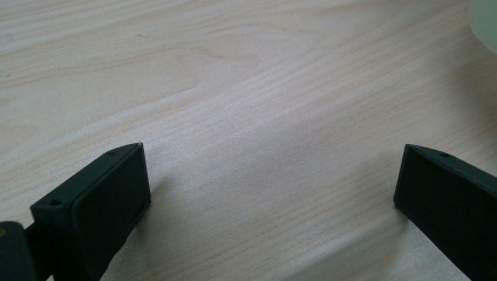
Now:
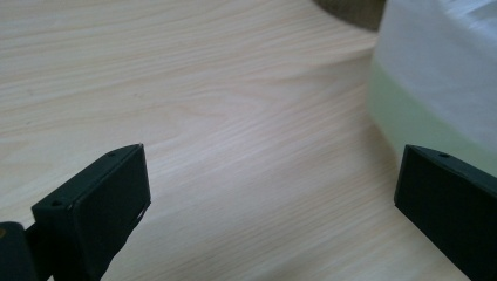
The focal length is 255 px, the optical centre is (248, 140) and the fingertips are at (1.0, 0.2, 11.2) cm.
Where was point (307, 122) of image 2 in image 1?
[371, 62]
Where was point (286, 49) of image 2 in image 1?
out of view
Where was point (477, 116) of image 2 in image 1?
out of view
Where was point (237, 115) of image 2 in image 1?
[273, 56]
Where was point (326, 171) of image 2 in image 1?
[403, 128]
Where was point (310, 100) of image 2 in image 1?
[372, 33]
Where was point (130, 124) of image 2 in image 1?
[134, 73]
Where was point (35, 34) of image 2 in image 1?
out of view
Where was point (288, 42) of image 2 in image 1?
out of view
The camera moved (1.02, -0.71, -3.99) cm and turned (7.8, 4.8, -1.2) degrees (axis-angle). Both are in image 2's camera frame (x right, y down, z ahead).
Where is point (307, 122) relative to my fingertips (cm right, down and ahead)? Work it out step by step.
In image 1: (371, 62)
Lens distortion: small
Corrected for the turn = (371, 62) rotated by (-7.8, -4.8, 1.2) degrees = (344, 103)
Parallax in x = 344 − 307 = 37 px
Pixels from centre = 344 − 248 = 96 px
Depth = (focal length × move right − pixels from centre × move ahead) ÷ parallax = (255 × 1.02 − 96 × (-3.99)) ÷ 37 = (260.1 − (-383.04)) ÷ 37 = 643.14 ÷ 37 = 17.4 cm
Right of the camera = (x − centre x) × depth ÷ focal length = (307 − 248) × 17.4 ÷ 255 = 4.0 cm
Down from the camera = (y − centre y) × depth ÷ focal length = (122 − 140) × 17.4 ÷ 255 = -1.2 cm
From the fingertips = (right, down, depth) − fingertips = (4.0, -1.2, 17.4) − (1.0, 0.2, 11.2) = (3.0, -1.4, 6.2) cm
If I closed now, would that point be between the fingertips? no
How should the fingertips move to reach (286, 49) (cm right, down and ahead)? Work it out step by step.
In image 1: out of view, so can't triangulate
Depth by eye ≈ 21.7 cm
Right of the camera = (x − centre x) × depth ÷ focal length = (286 − 248) × 21.7 ÷ 255 = 3.2 cm
Down from the camera = (y − centre y) × depth ÷ focal length = (49 − 140) × 21.7 ÷ 255 = -7.7 cm
From the fingertips = (right, down, depth) − fingertips = (3.2, -7.7, 21.7) − (1.0, 0.2, 11.2) = (2.2, -7.9, 10.5) cm
If I closed now, would that point be between the fingertips? no
